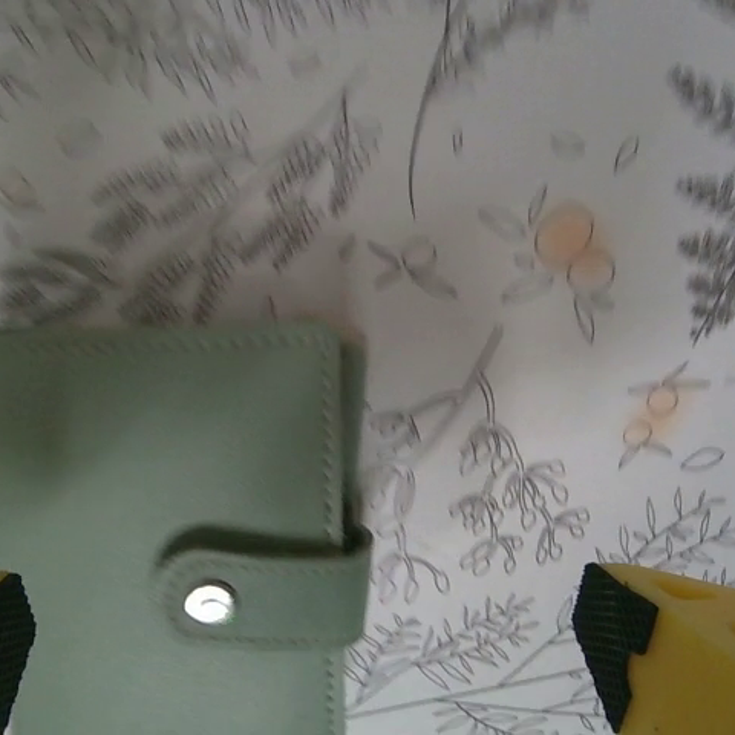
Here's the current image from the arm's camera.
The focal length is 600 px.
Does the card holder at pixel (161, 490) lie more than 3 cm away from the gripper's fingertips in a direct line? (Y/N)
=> Y.
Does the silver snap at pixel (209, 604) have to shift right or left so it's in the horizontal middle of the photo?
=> Right.
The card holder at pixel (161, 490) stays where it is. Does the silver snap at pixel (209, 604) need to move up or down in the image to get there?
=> Up.
